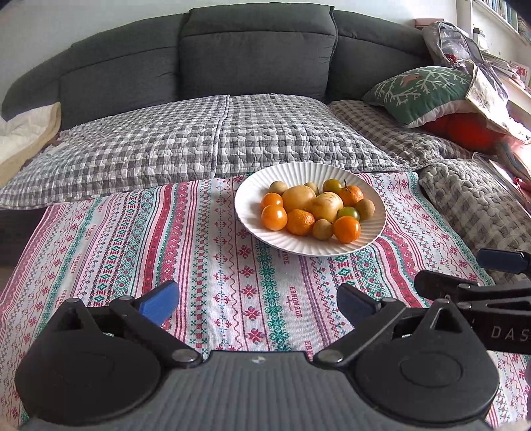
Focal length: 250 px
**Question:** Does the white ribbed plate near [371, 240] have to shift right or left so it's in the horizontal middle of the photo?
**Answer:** Left.

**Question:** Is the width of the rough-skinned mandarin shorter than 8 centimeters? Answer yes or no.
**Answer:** Yes.

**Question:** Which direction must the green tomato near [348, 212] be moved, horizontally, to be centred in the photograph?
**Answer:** Left.

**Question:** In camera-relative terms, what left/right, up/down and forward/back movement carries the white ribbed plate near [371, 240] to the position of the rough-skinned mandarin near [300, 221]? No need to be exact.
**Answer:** Left 8 centimeters, then up 2 centimeters, then forward 4 centimeters.

